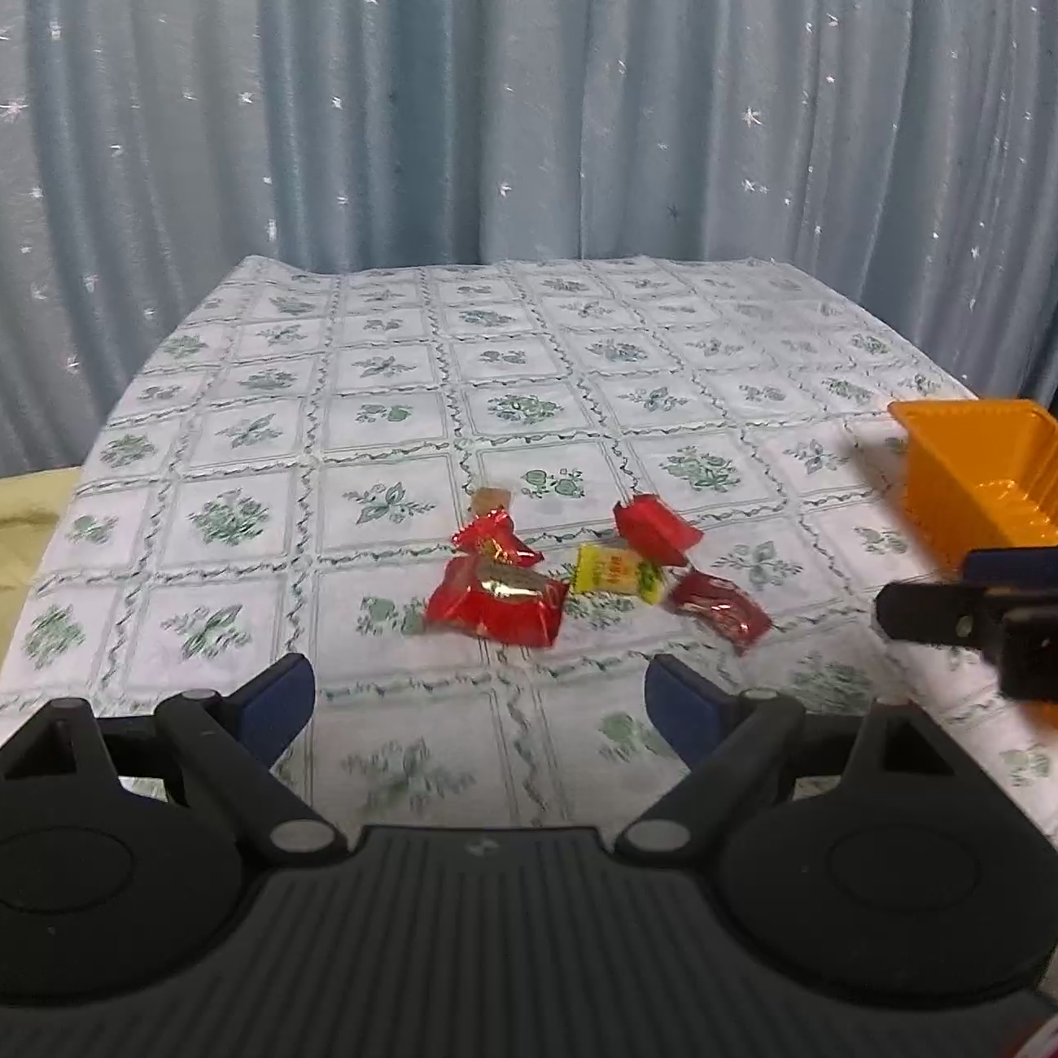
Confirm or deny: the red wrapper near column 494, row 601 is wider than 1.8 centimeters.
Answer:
Yes
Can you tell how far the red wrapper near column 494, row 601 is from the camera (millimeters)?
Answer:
Approx. 280 millimeters
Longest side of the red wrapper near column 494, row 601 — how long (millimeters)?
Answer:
Approx. 60 millimeters
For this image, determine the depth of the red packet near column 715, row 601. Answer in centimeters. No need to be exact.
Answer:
Approx. 29 centimeters
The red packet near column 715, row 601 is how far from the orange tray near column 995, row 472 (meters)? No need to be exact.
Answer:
Approx. 0.33 meters
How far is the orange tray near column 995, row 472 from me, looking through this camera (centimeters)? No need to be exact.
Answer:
Approx. 37 centimeters
